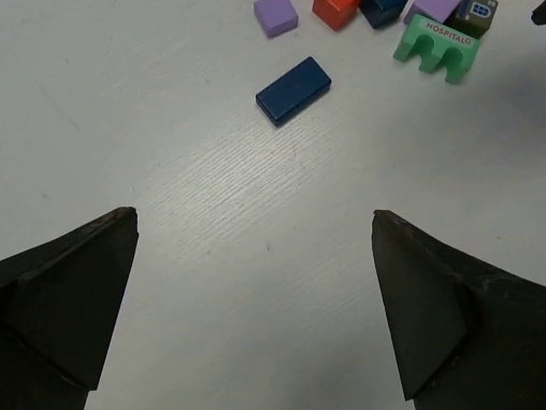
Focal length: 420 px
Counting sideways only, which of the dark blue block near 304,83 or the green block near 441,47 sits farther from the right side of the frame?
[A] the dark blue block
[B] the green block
A

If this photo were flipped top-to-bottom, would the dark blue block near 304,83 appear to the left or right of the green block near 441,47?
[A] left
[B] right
A

